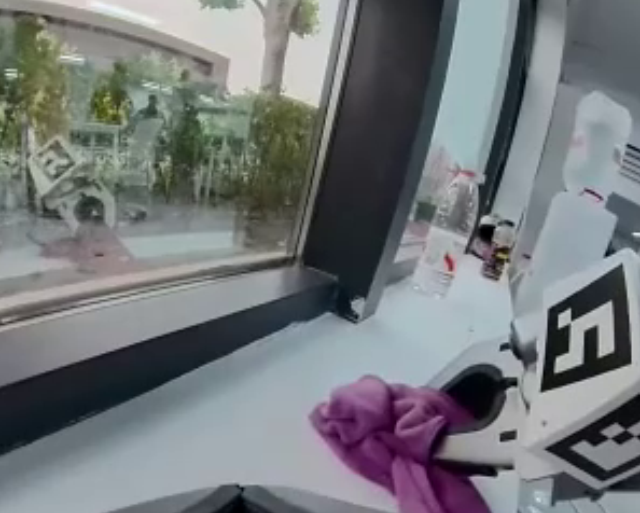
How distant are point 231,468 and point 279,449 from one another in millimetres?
42

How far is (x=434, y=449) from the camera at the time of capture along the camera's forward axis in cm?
19.8

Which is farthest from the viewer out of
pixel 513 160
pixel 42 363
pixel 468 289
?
pixel 513 160

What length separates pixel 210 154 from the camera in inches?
13.10

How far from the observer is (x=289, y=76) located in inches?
15.84

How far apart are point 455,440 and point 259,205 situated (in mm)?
338

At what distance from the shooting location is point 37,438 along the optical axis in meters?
0.133

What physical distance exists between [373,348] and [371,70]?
36.0 centimetres

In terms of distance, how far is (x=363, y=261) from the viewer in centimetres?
45.3

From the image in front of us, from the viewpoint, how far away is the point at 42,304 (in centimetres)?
19.4

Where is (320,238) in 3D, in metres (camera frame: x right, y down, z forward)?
(0.000, -0.027, 0.482)

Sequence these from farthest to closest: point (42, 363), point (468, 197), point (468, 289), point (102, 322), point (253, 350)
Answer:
point (468, 289), point (468, 197), point (253, 350), point (102, 322), point (42, 363)

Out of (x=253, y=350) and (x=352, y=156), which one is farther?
(x=352, y=156)

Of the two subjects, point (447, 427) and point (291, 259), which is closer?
point (447, 427)

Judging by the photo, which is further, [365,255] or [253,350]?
[365,255]

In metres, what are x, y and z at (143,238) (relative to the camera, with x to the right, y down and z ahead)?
(-0.167, -0.023, 0.285)

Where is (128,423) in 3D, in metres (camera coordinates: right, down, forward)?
(-0.130, 0.114, 0.178)

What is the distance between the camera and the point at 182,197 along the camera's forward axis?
1.035 feet

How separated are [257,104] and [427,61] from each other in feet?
0.703

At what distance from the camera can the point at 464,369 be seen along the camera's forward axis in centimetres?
22.9

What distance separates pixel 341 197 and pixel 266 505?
417 millimetres

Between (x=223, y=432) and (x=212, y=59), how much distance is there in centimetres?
34.3

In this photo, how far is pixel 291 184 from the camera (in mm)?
465
